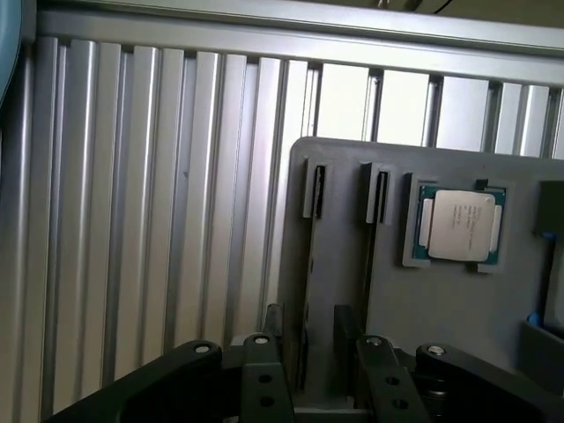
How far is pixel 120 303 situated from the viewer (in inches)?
9.05

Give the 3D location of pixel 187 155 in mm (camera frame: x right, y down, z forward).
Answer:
(-62, -40, 228)

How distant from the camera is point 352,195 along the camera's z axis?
0.221 m

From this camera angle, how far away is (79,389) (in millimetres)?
233

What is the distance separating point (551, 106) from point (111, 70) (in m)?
0.292

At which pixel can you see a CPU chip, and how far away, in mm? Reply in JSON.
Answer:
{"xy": [458, 226], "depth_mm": 208}

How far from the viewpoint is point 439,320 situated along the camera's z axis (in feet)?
0.743

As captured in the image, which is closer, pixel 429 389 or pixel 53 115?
pixel 429 389

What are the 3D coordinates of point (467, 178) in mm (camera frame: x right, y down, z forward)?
(120, -24, 222)

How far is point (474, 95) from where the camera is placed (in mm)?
226

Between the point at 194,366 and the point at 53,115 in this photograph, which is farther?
the point at 53,115

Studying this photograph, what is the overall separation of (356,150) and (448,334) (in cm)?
13.5

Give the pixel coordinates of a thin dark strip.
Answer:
(306, 274)

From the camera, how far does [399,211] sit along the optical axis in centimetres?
22.1

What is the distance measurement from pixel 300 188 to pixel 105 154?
5.08 inches

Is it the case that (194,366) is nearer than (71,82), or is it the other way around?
(194,366)

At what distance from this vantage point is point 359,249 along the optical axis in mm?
223

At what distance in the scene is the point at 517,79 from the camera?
0.741 ft

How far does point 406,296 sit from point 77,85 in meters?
0.253
